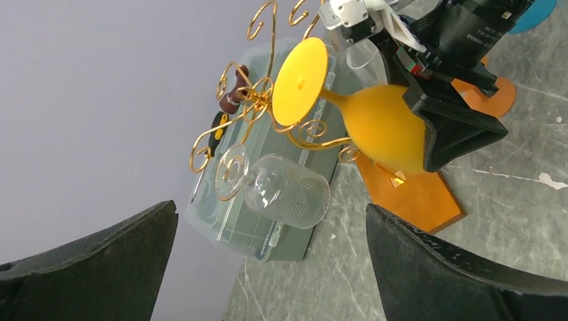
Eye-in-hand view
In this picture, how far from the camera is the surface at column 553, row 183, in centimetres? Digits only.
40.7
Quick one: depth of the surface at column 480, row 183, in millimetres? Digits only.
473
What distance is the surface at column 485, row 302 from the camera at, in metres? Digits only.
0.060
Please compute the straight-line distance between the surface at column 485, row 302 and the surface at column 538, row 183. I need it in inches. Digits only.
18.1
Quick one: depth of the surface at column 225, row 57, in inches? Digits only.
30.1
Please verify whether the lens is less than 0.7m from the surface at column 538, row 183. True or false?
True.
